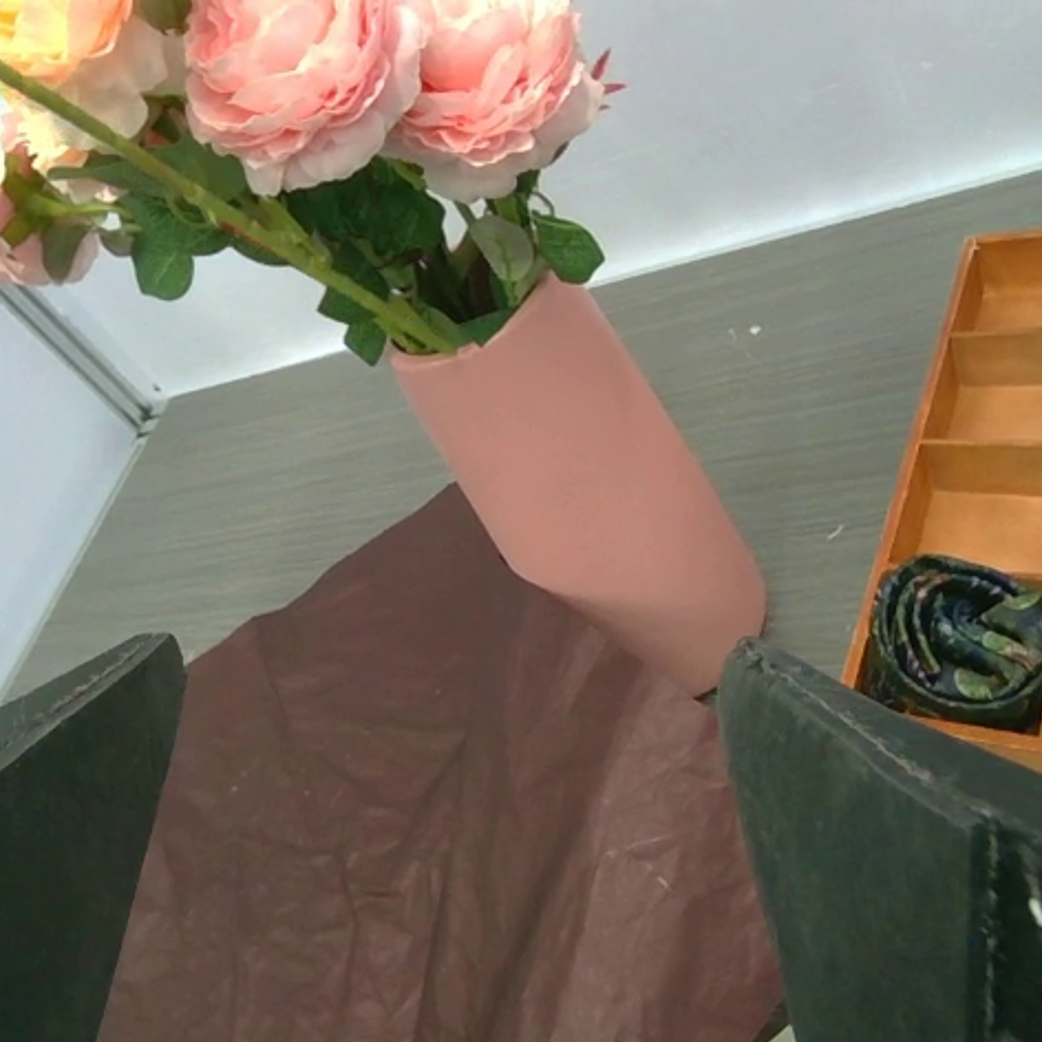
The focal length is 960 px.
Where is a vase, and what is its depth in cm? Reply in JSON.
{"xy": [539, 413], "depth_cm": 40.6}
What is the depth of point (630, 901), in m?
0.404
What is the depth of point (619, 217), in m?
0.817
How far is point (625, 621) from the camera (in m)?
0.488
